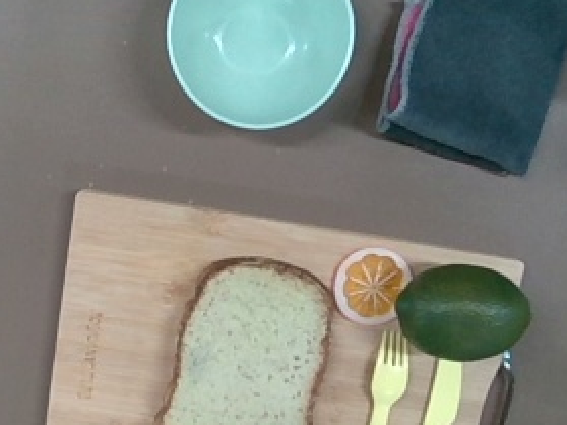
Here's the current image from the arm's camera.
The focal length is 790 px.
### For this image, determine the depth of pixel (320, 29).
21.2 inches.

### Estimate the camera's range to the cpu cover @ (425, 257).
I don't see the cpu cover anywhere in the frame.

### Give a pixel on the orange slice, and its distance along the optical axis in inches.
(370, 285), 22.7 inches

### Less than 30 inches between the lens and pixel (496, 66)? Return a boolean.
True

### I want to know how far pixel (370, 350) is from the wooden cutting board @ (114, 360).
7.4 inches.

